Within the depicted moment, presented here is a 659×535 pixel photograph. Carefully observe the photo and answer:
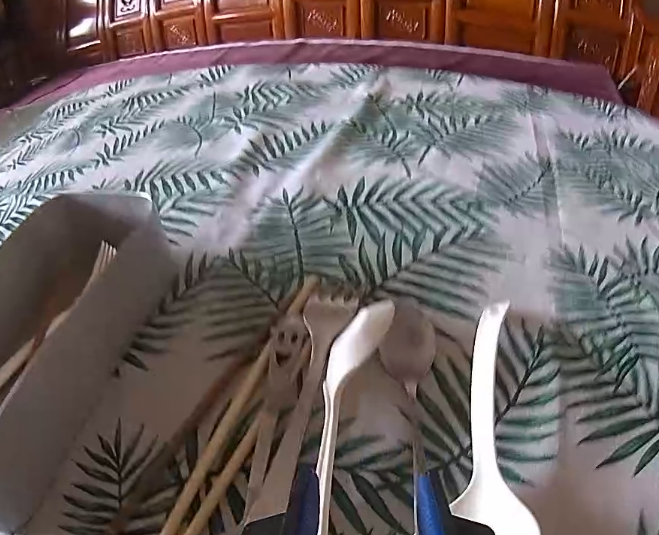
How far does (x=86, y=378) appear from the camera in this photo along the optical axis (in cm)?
21.8

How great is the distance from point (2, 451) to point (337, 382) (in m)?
0.162

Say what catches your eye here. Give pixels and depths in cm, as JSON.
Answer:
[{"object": "tray", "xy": [71, 406], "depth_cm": 20.7}, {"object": "smiley metal utensil", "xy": [288, 353], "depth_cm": 23.3}, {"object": "white soup spoon", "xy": [491, 458], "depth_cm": 16.8}, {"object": "metal spoon", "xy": [409, 346], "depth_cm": 23.3}]

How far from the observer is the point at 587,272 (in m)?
0.268

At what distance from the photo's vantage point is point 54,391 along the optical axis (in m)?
0.195

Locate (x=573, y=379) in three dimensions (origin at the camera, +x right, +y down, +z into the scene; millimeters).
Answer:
(126, 53, 210)

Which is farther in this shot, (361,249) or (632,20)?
(632,20)

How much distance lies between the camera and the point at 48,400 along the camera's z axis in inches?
7.52

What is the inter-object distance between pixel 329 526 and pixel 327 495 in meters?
0.013

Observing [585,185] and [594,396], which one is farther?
[585,185]

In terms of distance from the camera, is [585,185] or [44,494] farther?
[585,185]

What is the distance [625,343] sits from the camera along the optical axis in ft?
0.735

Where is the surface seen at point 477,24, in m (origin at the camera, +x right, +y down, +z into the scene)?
(0.351, -0.644, 1.030)

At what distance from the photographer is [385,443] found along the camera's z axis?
0.195m

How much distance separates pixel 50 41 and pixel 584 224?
6.633 feet

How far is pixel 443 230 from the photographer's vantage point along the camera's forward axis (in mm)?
305

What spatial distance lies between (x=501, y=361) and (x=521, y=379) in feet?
0.047

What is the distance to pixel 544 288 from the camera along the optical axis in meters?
0.259
